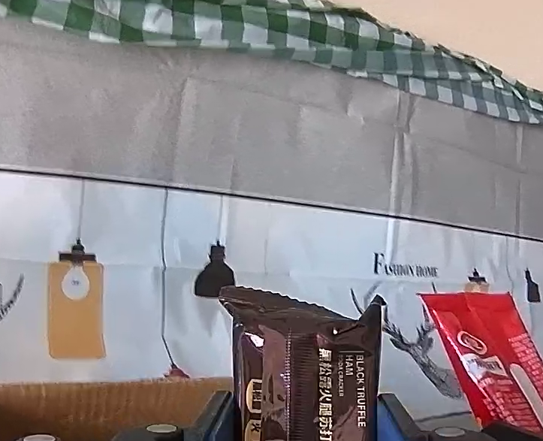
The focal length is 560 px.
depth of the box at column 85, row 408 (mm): 319
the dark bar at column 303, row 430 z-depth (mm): 126
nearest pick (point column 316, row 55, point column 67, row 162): point column 67, row 162
